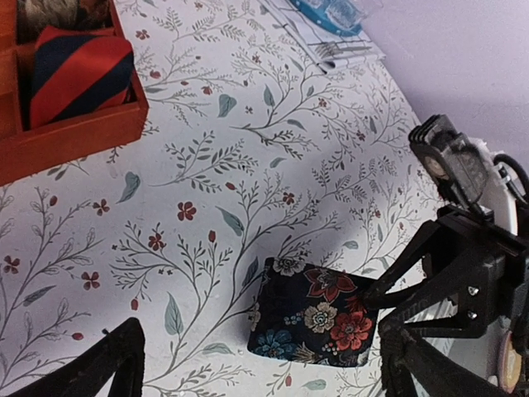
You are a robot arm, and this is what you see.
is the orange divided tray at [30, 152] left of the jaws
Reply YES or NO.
YES.
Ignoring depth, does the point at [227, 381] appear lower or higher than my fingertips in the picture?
Lower.
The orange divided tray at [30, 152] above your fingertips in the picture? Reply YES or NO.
YES.
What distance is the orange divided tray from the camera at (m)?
0.140 m.
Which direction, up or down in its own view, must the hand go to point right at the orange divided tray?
Up.
